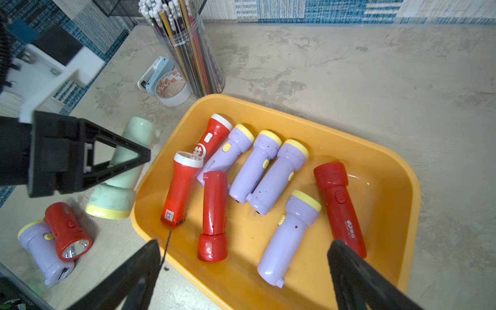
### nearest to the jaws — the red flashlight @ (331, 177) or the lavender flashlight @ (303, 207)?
The lavender flashlight.

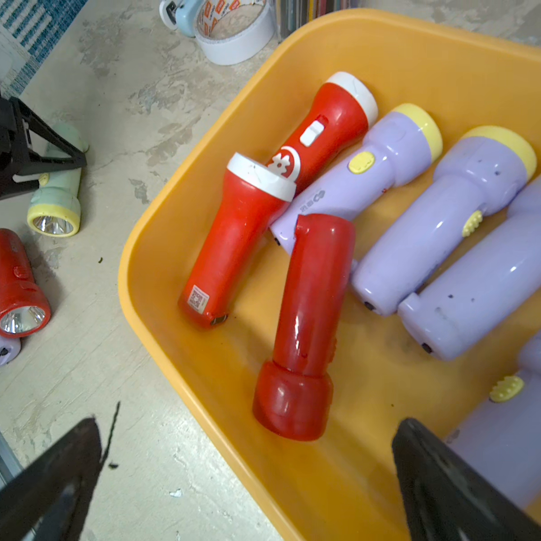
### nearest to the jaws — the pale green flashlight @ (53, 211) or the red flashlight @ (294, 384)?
The red flashlight.

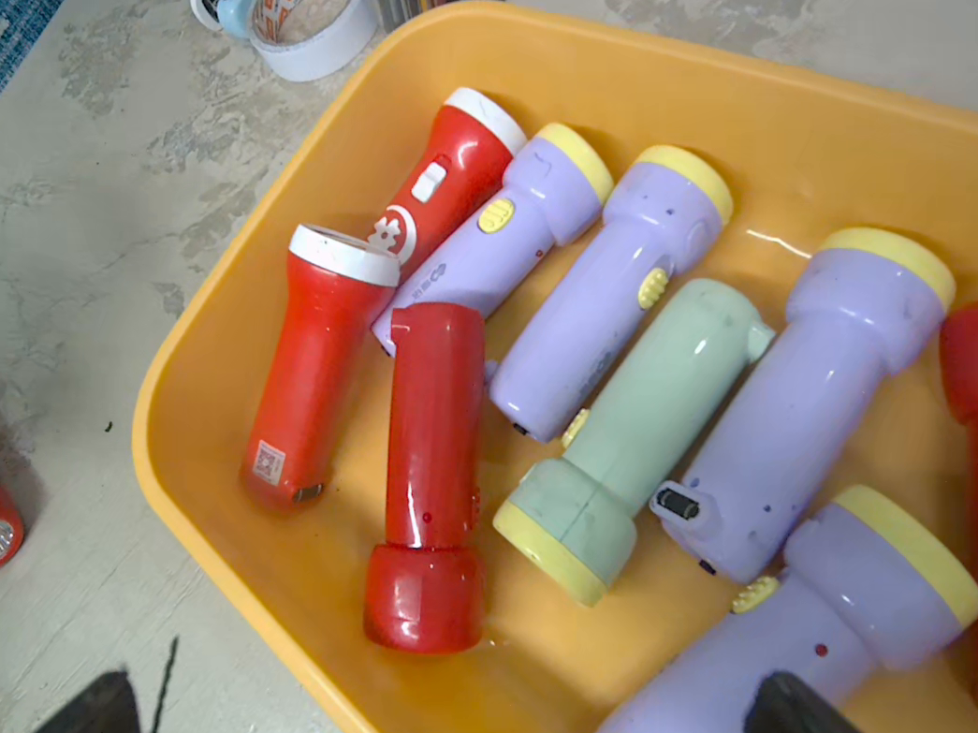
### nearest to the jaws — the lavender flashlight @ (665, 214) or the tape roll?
The lavender flashlight.

